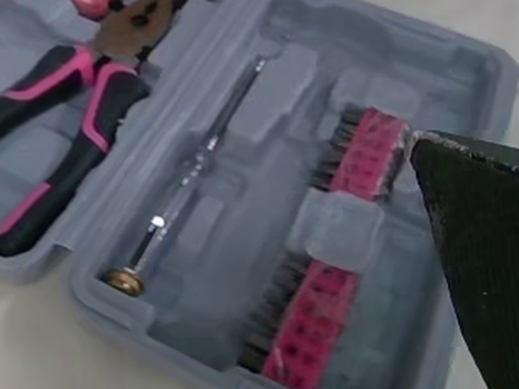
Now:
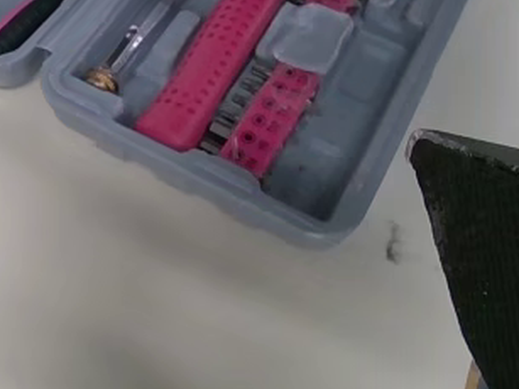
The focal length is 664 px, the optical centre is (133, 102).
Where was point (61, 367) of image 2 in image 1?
out of view
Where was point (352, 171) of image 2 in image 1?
[403, 386]
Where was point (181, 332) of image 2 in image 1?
out of view
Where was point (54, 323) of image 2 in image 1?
out of view
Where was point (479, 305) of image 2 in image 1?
on the gripper
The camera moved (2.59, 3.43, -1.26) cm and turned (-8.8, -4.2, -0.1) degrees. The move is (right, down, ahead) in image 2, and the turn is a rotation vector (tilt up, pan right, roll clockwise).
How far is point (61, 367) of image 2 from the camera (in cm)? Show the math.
In image 1: out of view, so can't triangulate
Depth ≈ 20.0 cm
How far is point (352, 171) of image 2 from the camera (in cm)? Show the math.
In image 1: (403, 386)
Lens distortion: small
Without the rotation = (403, 386) rotated by (8.8, 4.2, 0.1) degrees = (445, 279)
Shift in y = 279 - 171 = 108 px
Pixels from centre = 279 - 102 = 177 px
Depth = (focal length × move down - pixels from centre × move ahead) / shift = (664 × 3.43 - 177 × (-1.26)) / 108 = (2277.52 - (-223.02)) / 108 = 2500.54 / 108 = 23.2 cm
